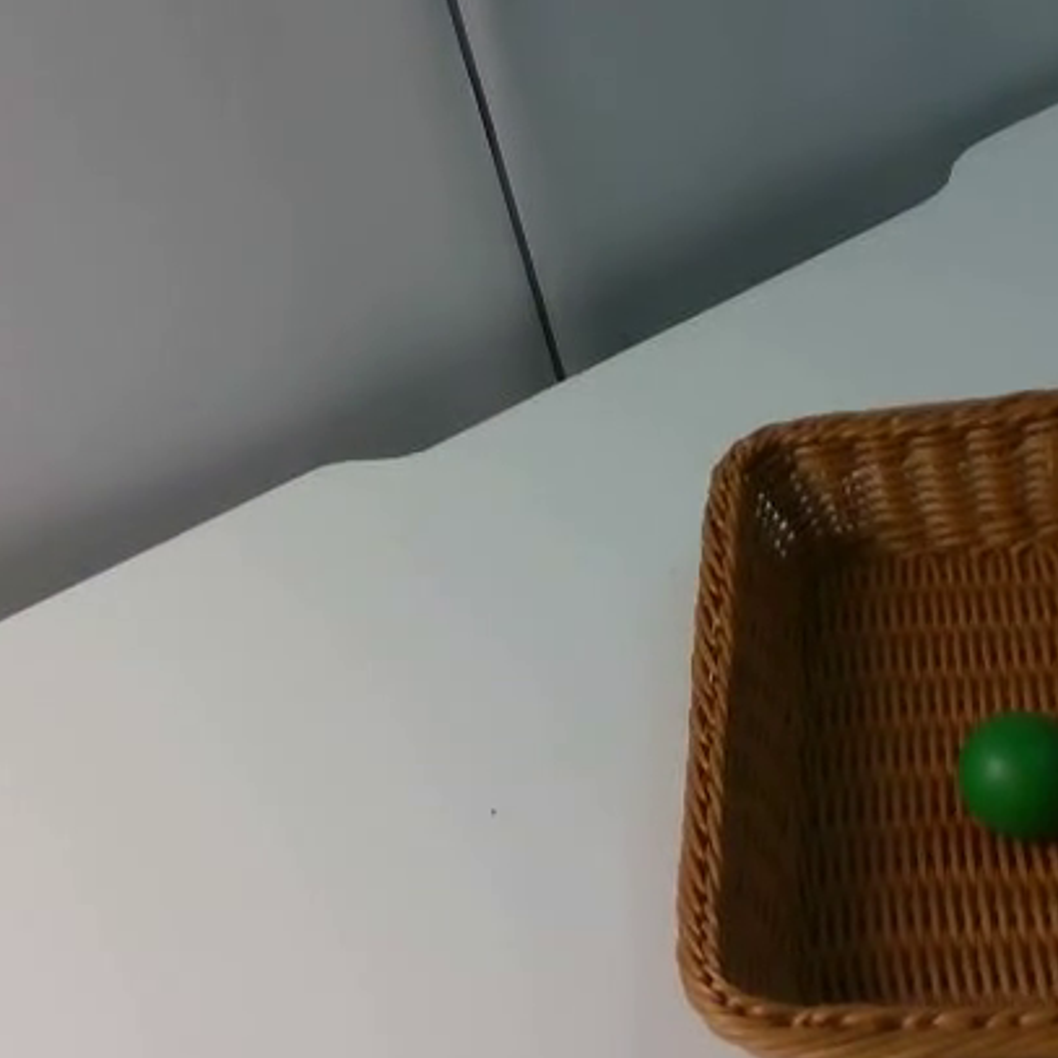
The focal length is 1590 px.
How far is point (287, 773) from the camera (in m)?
0.665
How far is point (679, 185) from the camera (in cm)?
89.0
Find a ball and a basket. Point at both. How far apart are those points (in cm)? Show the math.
Ball: pixel (1022, 773), depth ≈ 53.3 cm
Basket: pixel (700, 684), depth ≈ 57.1 cm
Offset across the image ≈ 10.8 cm
Depth offset = 57.1 - 53.3 = 3.8 cm
Distance = √(offset across the image² + depth offset²) = √(10.8² + 3.8²) = 11.4 cm
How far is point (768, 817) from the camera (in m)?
0.552
